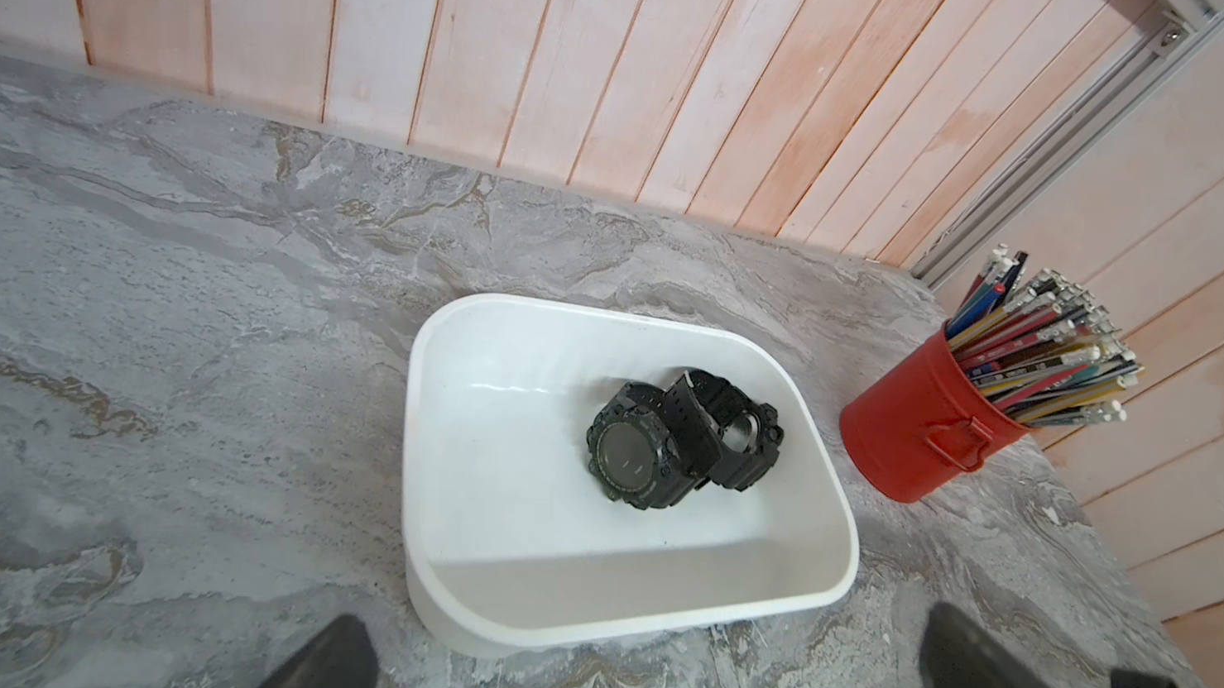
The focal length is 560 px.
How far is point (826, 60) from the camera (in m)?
0.508
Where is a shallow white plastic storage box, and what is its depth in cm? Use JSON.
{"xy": [536, 562], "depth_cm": 28.3}
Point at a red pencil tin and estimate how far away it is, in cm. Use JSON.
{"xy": [922, 427], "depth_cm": 40.4}
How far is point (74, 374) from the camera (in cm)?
24.5
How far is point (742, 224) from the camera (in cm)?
62.5
